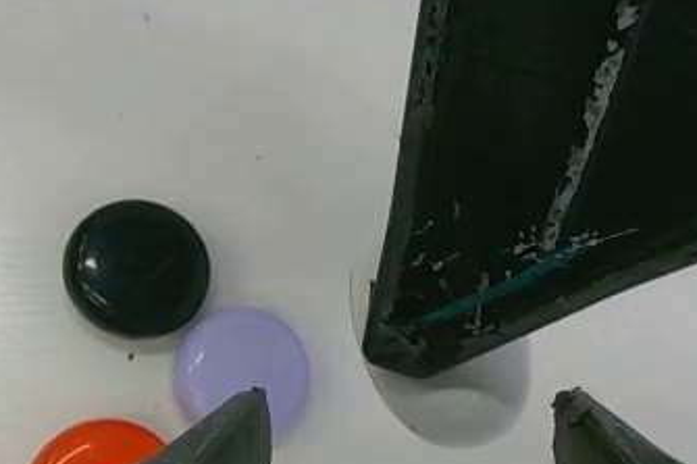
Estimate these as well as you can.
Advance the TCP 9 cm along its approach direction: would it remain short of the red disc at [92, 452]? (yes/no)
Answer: no
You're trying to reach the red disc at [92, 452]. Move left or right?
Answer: left
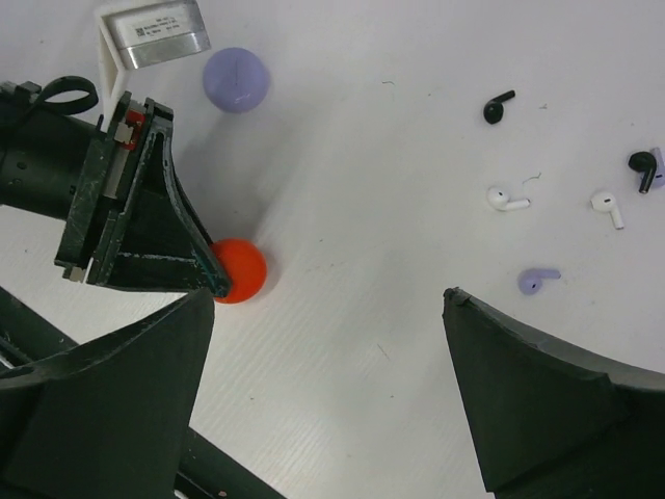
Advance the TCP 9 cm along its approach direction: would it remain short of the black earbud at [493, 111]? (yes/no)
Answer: yes
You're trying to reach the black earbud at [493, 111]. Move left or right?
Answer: right
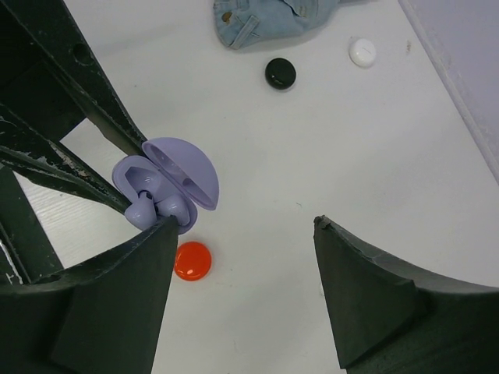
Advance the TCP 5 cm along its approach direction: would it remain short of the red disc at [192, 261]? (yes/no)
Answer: yes
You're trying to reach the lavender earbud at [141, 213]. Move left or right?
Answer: left
